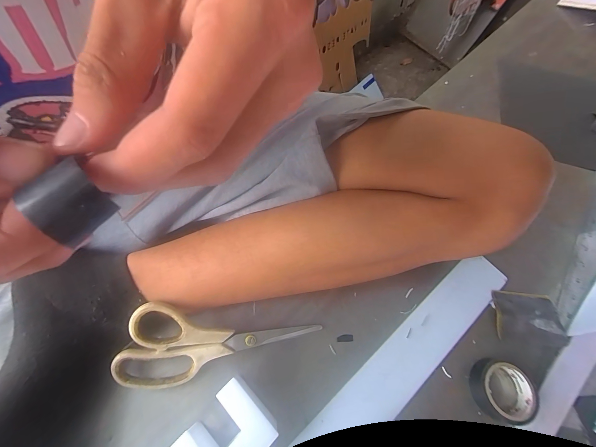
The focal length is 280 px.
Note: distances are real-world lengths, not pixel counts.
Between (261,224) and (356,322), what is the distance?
148 mm

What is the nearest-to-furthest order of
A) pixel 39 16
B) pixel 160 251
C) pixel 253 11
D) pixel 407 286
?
pixel 253 11
pixel 39 16
pixel 160 251
pixel 407 286

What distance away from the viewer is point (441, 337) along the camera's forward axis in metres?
0.290

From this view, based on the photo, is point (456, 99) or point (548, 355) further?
point (456, 99)

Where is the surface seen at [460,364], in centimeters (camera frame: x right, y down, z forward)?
(16.6, 14.4, 28.2)

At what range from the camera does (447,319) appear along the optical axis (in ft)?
0.983

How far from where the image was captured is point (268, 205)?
0.275 meters

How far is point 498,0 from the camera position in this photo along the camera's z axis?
5.095ft

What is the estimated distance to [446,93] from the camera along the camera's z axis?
0.487m

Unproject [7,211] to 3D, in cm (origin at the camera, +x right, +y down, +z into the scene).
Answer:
(-8.0, -0.3, 7.5)

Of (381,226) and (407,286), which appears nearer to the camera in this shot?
(381,226)

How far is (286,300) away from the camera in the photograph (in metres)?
0.302

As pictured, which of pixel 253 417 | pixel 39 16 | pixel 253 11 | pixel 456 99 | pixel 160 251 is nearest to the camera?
pixel 253 11

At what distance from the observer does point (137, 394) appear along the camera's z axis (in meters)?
0.253

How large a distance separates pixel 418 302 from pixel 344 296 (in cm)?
8.2

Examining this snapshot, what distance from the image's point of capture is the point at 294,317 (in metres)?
0.292

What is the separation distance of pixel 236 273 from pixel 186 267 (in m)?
0.048

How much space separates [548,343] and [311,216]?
0.290 meters

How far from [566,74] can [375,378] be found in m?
0.718

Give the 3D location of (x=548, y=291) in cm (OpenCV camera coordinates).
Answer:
(29.3, 7.9, 32.2)

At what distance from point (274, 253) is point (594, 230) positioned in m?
0.428

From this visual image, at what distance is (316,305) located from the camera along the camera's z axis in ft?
0.986

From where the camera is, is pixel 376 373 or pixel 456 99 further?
pixel 456 99
